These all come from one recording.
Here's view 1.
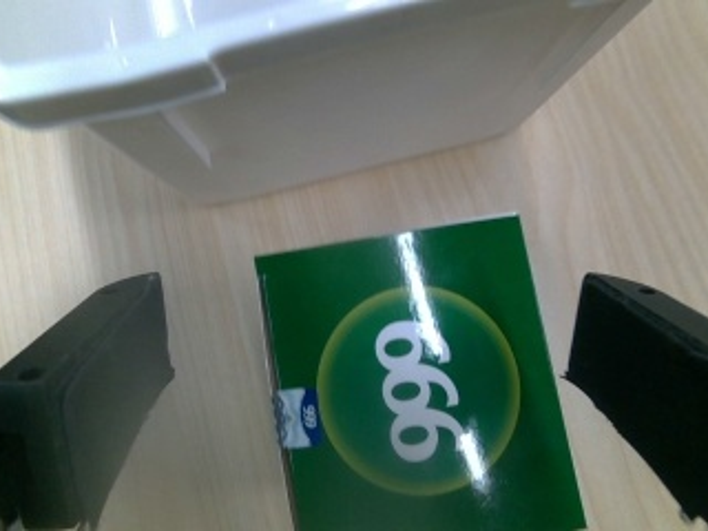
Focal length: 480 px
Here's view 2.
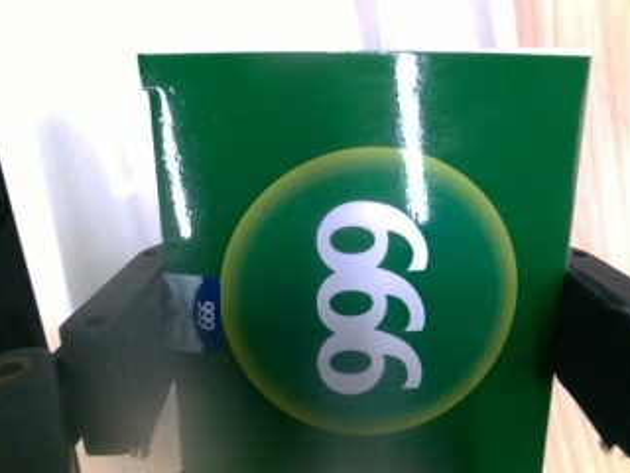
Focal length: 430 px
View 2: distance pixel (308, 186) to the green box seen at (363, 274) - 1.8 centimeters
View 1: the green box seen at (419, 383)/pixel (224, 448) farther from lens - Pixel (224, 448)
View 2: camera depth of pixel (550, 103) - 7.0 centimeters
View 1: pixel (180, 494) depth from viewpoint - 19.8 centimeters
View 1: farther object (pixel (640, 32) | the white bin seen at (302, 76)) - Pixel (640, 32)
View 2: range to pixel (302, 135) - 7.2 centimeters
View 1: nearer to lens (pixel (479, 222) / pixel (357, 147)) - Pixel (479, 222)
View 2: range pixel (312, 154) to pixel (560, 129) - 4.2 centimeters
